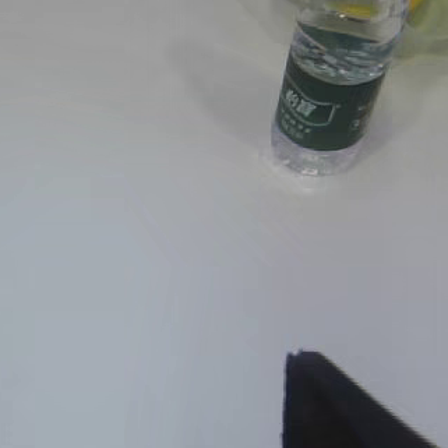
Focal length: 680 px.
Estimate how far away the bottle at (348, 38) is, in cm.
37.8
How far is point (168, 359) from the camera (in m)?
0.38
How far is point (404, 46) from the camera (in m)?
0.53
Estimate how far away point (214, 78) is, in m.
0.52
